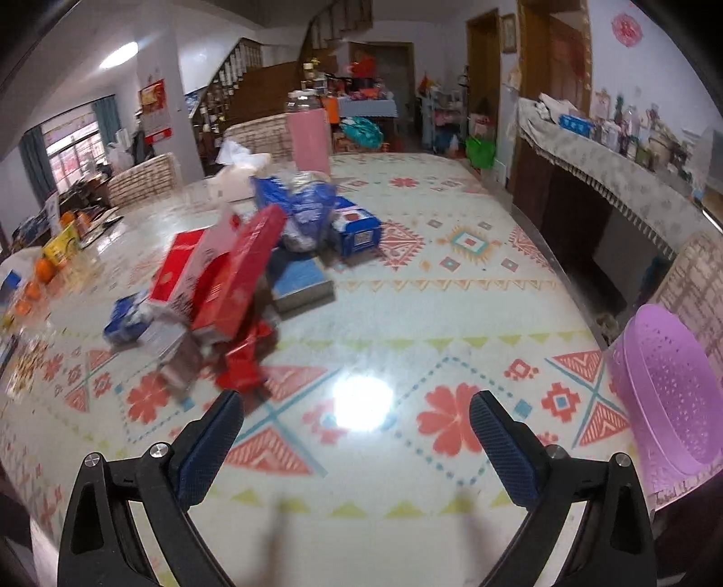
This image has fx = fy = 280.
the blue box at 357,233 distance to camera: 0.273 metres
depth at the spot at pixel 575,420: 0.143 metres
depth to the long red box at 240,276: 0.201 metres
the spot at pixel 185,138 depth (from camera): 2.056 metres
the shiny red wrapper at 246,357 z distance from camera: 0.186 metres
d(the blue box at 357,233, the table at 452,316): 0.125 metres
